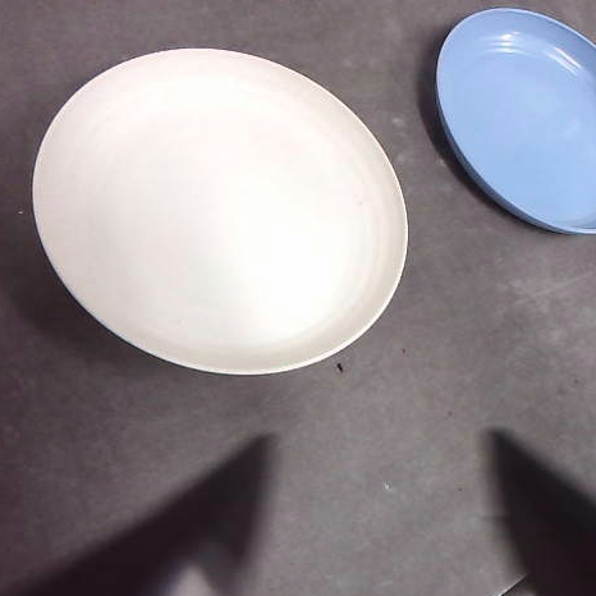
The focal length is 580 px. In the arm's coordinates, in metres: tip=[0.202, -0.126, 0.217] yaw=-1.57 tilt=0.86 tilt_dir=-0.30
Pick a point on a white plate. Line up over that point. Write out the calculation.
White plate: at (218, 211)
Going straight down, the gripper lands at: (257, 530)
Gap right in the image: about -0.041 m
Gap up in the image: about 0.174 m
Image right, in the arm's axes = (cos(yaw), sin(yaw)) = (cos(-1.57), sin(-1.57)) = (0.001, -1.000)
Image up, in the arm's axes = (-sin(yaw), cos(yaw)) = (1.000, 0.001)
Move = gap right * image right + gap up * image up = -0.041 * (0.001, -1.000) + 0.174 * (1.000, 0.001) = (0.174, 0.041) m
New position = tip + move = (0.202, -0.126) + (0.174, 0.041) = (0.376, -0.085) m
Distance to move = sqrt(0.174^2 + 0.041^2) = 0.179 m
Already lined up (within 0.02 m)? 0.179 >= 0.02, so no
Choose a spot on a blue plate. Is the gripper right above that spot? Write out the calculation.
Blue plate: at (549, 119)
Going straight down, the gripper lands at: (257, 530)
Gap right in the image: about 0.207 m
Gap up in the image: about 0.319 m
Image right, in the arm's axes = (cos(yaw), sin(yaw)) = (cos(-1.57), sin(-1.57)) = (0.001, -1.000)
Image up, in the arm's axes = (-sin(yaw), cos(yaw)) = (1.000, 0.001)
Move = gap right * image right + gap up * image up = 0.207 * (0.001, -1.000) + 0.319 * (1.000, 0.001) = (0.319, -0.207) m
New position = tip + move = (0.202, -0.126) + (0.319, -0.207) = (0.521, -0.333) m
Distance to move = sqrt(0.319^2 + (-0.207)^2) = 0.380 m
Lined up (within 0.02 m)? 0.380 >= 0.02, so no
